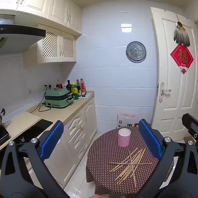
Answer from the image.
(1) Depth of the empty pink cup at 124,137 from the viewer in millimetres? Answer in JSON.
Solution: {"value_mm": 532}
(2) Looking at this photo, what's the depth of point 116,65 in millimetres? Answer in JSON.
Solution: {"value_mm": 1201}
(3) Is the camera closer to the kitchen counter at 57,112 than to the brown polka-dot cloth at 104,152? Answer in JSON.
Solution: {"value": false}
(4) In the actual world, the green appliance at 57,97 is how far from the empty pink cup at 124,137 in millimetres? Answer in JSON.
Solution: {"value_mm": 756}
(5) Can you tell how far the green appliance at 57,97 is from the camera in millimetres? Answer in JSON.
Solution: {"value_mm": 928}
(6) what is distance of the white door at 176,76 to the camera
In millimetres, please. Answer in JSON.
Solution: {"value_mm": 845}
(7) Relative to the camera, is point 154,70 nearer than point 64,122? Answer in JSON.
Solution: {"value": false}
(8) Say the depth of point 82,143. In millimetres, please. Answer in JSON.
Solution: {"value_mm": 1053}
